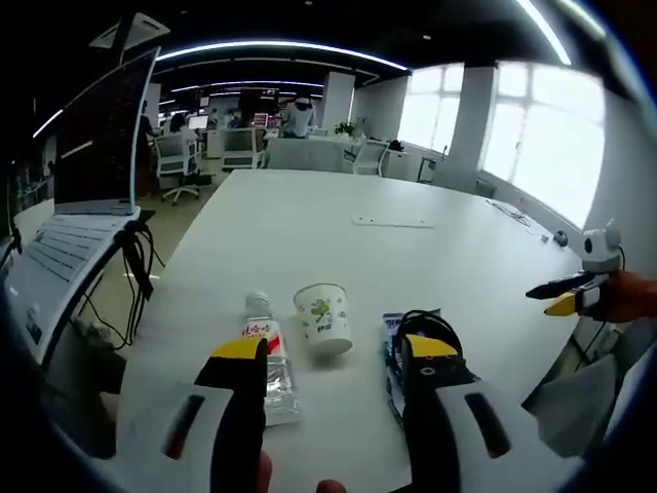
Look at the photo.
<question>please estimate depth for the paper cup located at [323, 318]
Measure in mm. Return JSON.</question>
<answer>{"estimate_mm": 239}</answer>
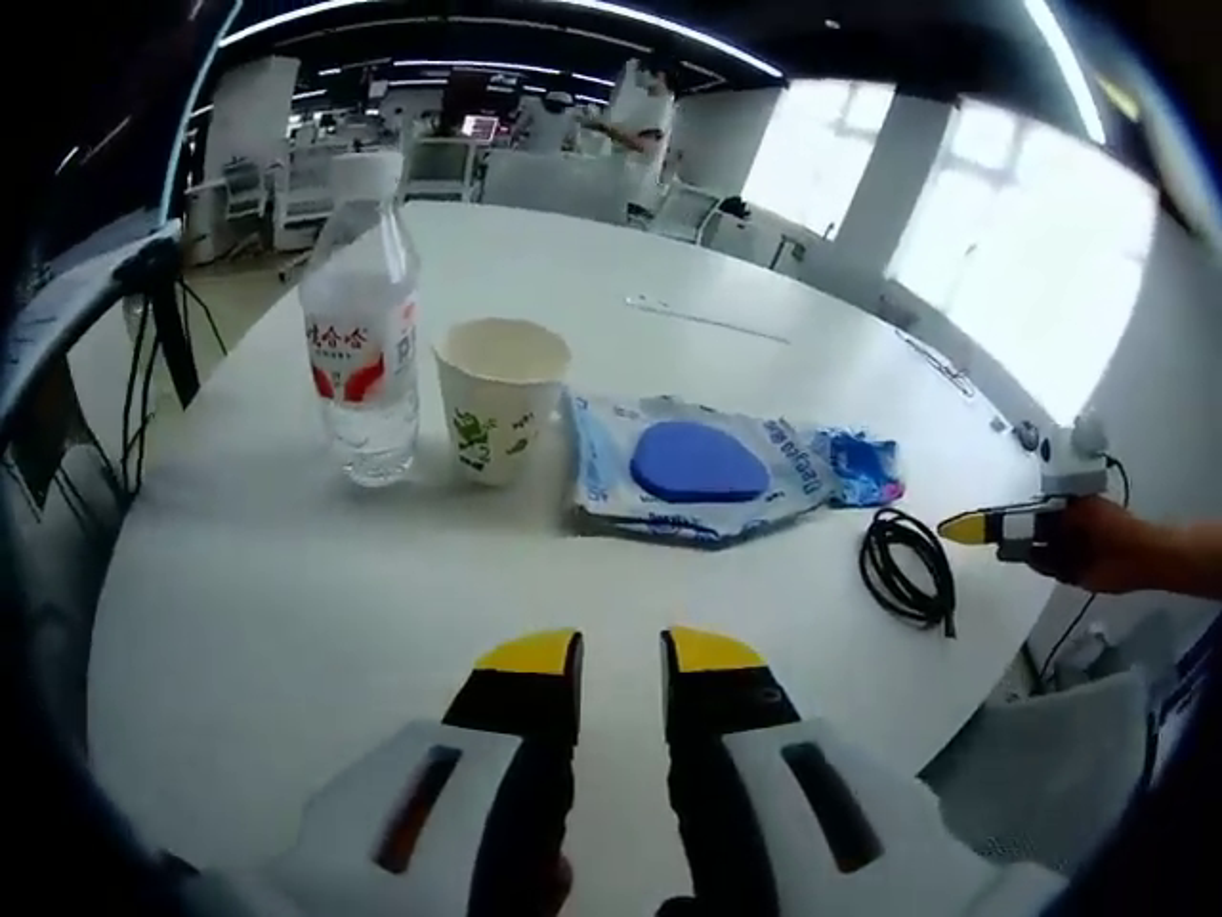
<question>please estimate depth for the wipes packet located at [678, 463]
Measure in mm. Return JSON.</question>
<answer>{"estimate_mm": 278}</answer>
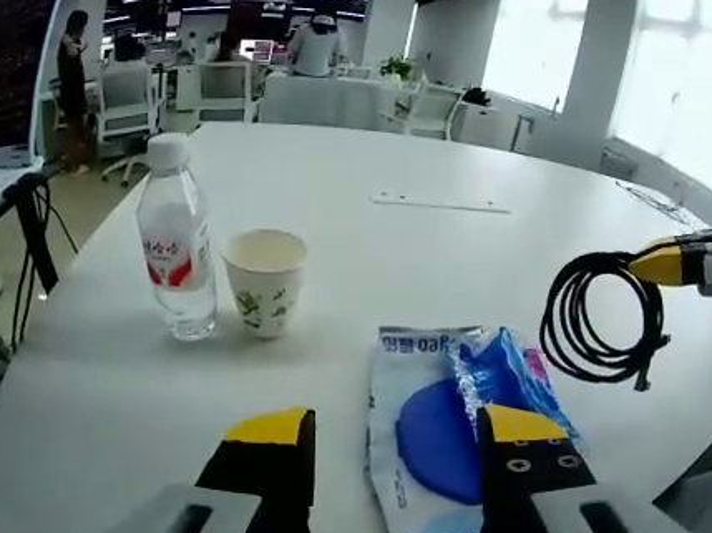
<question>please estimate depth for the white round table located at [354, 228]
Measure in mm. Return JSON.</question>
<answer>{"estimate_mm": 514}</answer>
